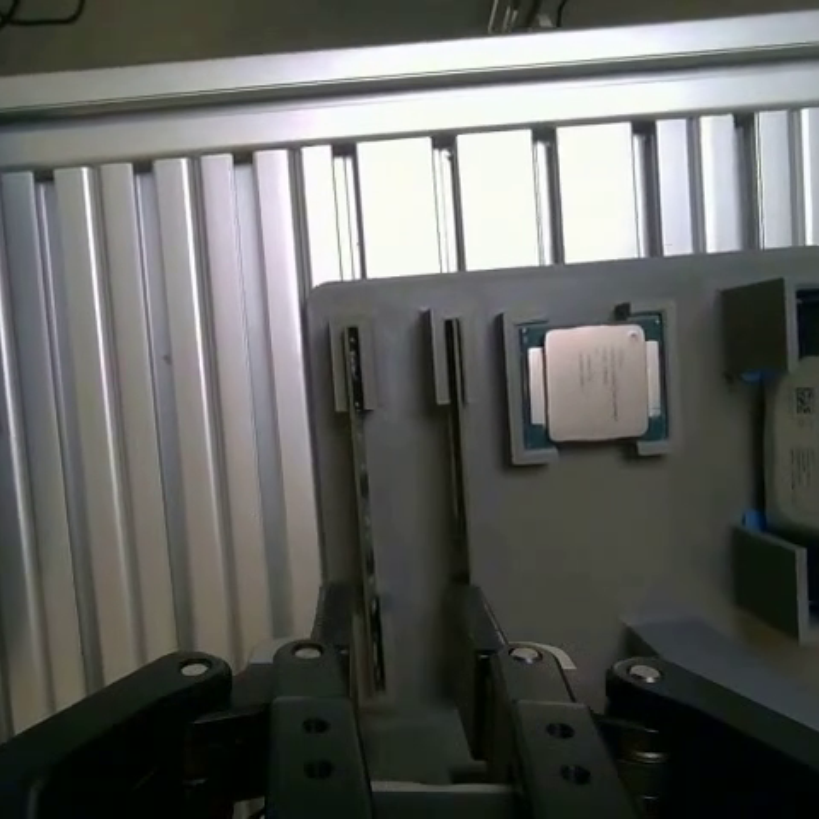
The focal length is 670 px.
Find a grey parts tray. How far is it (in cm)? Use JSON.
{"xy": [577, 538], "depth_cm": 26.5}
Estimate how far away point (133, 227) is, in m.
0.271
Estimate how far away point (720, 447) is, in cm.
26.2
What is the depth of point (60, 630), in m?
0.277
